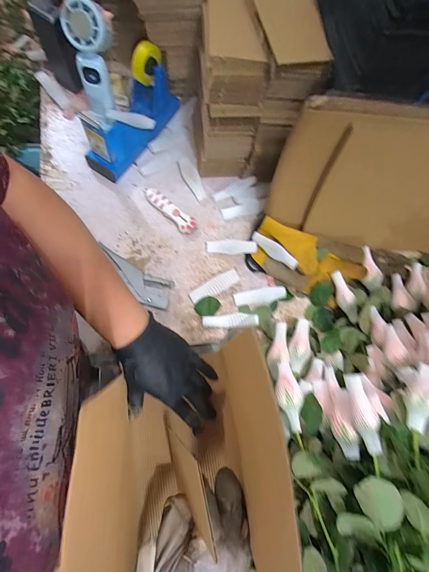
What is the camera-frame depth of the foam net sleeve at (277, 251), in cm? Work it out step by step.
Opposite edges: (252, 235), (297, 265)
Real span parallel to the image plane ≈ 9.6 cm
Span in the image = √((297 - 252)² + (265 - 235)²) = 54 px
Focal length ≈ 290 px
Distance from the camera = focal length · real span / span in the image = 290 · 9.6 / 54 = 51.6 cm
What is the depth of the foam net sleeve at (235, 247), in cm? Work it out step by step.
Opposite edges: (206, 247), (257, 247)
Real span parallel to the image plane ≈ 9.3 cm
Span in the image = 257 - 206 = 51 px
Distance from the camera = focal length · real span / span in the image = 290 · 9.3 / 51 = 52.9 cm
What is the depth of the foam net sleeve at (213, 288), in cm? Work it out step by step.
Opposite edges: (191, 301), (237, 273)
Real span parallel to the image plane ≈ 9.3 cm
Span in the image = √((237 - 191)² + (301 - 273)²) = 54 px
Distance from the camera = focal length · real span / span in the image = 290 · 9.3 / 54 = 49.9 cm
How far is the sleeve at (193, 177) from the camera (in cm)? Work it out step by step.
Opposite edges: (181, 158), (203, 199)
Real span parallel to the image plane ≈ 9.1 cm
Span in the image = √((203 - 181)² + (199 - 158)²) = 47 px
Distance from the camera = focal length · real span / span in the image = 290 · 9.1 / 47 = 56.1 cm
